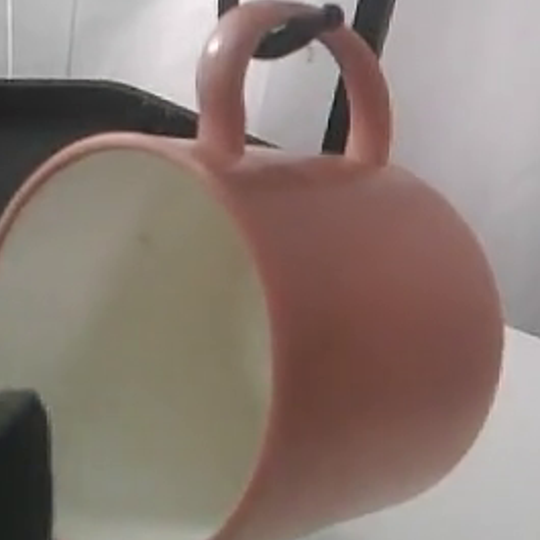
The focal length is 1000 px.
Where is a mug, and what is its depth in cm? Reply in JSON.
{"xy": [298, 394], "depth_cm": 17.5}
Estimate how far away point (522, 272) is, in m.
0.709
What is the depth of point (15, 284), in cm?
19.8
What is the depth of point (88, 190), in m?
0.193
